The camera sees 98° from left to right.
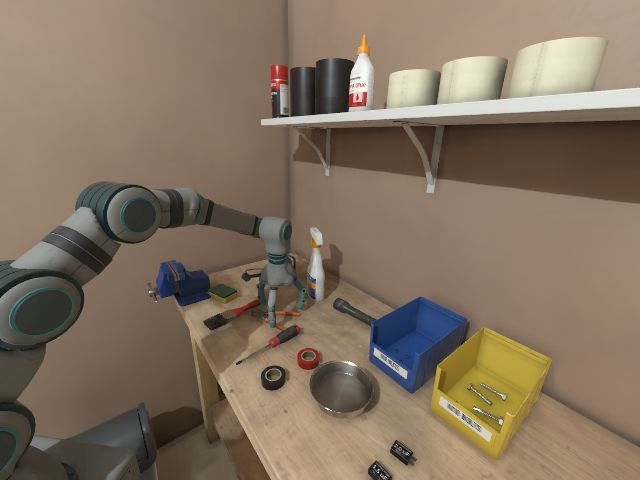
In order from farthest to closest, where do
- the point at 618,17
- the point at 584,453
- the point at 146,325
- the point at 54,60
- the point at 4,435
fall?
1. the point at 146,325
2. the point at 54,60
3. the point at 584,453
4. the point at 618,17
5. the point at 4,435

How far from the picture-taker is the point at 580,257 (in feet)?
1.96

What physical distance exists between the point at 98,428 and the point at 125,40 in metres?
1.32

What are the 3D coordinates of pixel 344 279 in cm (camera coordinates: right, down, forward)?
(10.8, 17.4, 123.6)

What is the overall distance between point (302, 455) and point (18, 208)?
1.08 meters

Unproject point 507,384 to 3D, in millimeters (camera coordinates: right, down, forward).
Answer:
(479, 369, 716)

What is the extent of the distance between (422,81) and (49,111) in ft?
3.49

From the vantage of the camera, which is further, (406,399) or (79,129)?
(79,129)

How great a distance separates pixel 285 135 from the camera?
134.7cm

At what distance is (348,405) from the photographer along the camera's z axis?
2.098ft

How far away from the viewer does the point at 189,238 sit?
1202 mm

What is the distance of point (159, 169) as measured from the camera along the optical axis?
1.06 meters

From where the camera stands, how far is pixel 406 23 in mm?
799

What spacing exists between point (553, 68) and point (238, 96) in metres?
1.07

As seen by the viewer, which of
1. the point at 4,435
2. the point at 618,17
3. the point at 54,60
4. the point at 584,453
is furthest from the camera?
the point at 54,60

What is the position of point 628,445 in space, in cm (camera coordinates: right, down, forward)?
(63.9, 42.6, 58.1)

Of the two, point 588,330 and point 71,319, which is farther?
point 588,330

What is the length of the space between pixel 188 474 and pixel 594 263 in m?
1.71

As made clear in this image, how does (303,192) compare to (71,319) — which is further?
(303,192)

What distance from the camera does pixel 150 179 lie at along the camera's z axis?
105.4 cm

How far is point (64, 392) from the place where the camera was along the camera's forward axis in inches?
42.22

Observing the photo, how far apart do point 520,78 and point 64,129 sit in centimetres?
120.0

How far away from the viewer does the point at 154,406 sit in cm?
131.6
